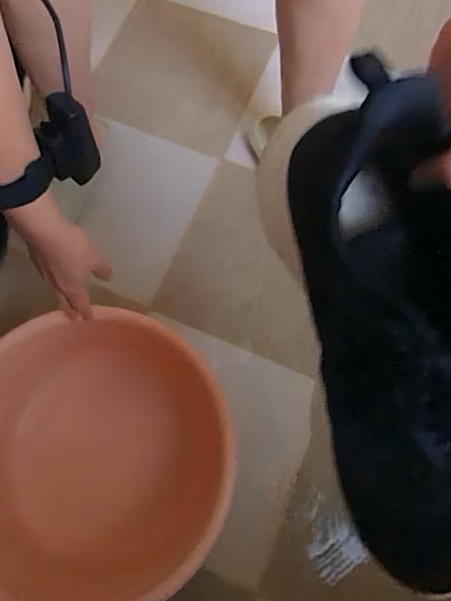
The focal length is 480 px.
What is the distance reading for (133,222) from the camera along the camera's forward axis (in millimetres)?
769

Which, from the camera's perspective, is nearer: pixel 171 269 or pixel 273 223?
pixel 273 223

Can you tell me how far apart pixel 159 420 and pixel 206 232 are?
0.306 m

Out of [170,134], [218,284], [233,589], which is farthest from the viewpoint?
[170,134]

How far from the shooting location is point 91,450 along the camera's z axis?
65.3cm

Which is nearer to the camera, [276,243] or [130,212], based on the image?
[276,243]

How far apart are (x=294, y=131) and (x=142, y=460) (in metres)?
0.528

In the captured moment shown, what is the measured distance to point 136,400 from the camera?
2.286ft

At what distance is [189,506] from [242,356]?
219 millimetres

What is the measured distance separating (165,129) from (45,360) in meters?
0.460

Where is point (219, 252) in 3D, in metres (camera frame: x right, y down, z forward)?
(-0.010, -0.078, 0.772)

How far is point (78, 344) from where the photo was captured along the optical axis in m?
0.694

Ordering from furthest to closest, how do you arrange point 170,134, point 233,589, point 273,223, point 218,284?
point 170,134 > point 218,284 > point 233,589 > point 273,223

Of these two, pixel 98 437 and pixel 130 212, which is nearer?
pixel 98 437

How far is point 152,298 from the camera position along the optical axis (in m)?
0.758

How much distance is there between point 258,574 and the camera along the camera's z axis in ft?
2.175

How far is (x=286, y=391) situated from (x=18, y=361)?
386 mm

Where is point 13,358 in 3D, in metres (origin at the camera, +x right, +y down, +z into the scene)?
(-0.289, 0.080, 0.636)

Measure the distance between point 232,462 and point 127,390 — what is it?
8.00 inches

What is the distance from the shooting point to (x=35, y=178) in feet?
1.177

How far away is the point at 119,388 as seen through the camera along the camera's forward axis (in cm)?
69.7

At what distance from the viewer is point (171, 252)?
2.571 feet

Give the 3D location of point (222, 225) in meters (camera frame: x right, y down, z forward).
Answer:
(-0.007, -0.123, 0.783)
